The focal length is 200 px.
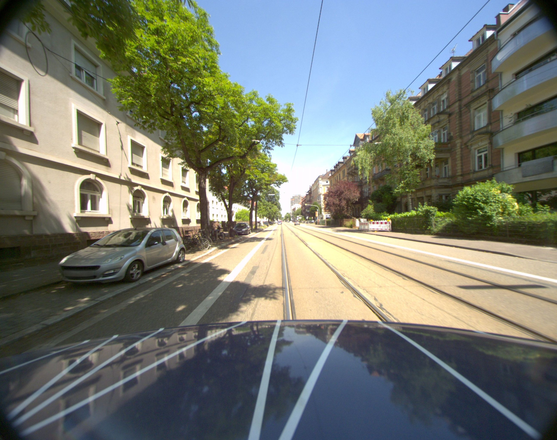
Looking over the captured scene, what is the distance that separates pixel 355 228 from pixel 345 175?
27024mm

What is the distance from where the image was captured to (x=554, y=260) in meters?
6.96

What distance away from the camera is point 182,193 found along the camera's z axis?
17.7 meters

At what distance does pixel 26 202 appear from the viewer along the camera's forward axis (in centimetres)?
687

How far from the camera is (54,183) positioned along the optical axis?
7748mm

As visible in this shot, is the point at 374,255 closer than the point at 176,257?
No

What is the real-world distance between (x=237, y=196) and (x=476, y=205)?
2520cm

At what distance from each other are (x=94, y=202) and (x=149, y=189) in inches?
148

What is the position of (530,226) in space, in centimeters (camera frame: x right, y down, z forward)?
(1141, 21, 889)

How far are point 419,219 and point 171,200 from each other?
20227 mm

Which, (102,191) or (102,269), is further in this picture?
(102,191)

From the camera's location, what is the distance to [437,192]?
19.2m

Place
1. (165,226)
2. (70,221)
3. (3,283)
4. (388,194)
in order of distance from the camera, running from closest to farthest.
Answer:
(3,283) < (70,221) < (165,226) < (388,194)

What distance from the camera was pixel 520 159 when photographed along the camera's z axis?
1460 cm

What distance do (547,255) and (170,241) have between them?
14648 millimetres

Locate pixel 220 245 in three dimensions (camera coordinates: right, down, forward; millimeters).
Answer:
(-4125, 1609, 13602)

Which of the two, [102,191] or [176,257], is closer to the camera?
[176,257]

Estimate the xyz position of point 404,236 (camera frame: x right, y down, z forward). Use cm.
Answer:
(1095, 121, 1715)

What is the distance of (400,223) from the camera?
18.3 metres

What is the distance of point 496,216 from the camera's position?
10.3 m

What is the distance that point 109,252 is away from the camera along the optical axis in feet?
18.1

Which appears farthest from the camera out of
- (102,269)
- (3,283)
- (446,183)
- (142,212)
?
(446,183)

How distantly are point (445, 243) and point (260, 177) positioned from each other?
21042 millimetres
